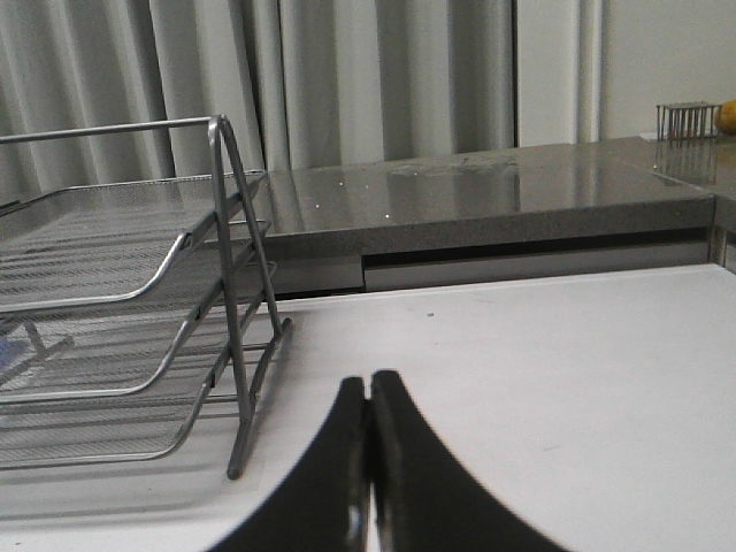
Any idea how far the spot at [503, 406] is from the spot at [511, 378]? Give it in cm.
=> 4.8
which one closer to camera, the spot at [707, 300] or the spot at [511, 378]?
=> spot at [511, 378]
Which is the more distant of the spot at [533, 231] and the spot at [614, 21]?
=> spot at [614, 21]
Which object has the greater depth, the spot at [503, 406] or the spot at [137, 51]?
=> spot at [137, 51]
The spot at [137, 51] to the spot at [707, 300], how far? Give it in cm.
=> 116.8
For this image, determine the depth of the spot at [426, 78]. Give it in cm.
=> 127.4
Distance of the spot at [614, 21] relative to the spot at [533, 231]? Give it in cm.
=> 73.9
